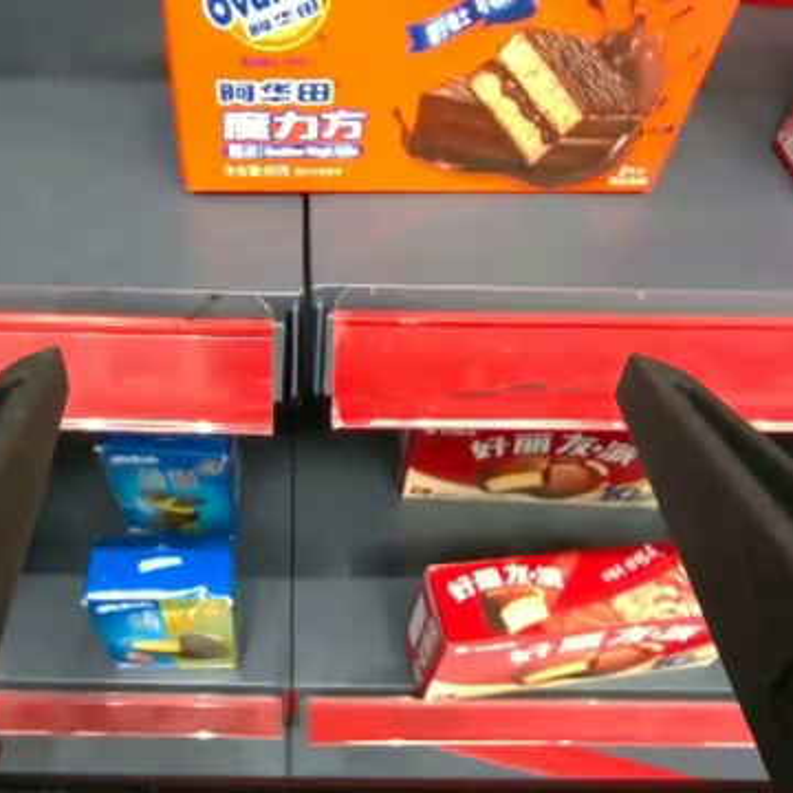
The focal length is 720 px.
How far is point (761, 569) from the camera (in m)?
0.087
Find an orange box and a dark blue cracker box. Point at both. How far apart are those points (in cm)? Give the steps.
Orange box: at (379, 95), depth ≈ 24.3 cm
Dark blue cracker box: at (159, 587), depth ≈ 48.1 cm
Offset across the image ≈ 25.9 cm
Depth offset = 48.1 - 24.3 = 23.8 cm
Distance = sqrt(offset across the image^2 + depth offset^2) = sqrt(25.9^2 + 23.8^2) = 35.2 cm
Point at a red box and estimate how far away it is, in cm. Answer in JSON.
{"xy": [580, 615], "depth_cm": 49.0}
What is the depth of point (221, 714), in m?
0.589
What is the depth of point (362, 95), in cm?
24.2
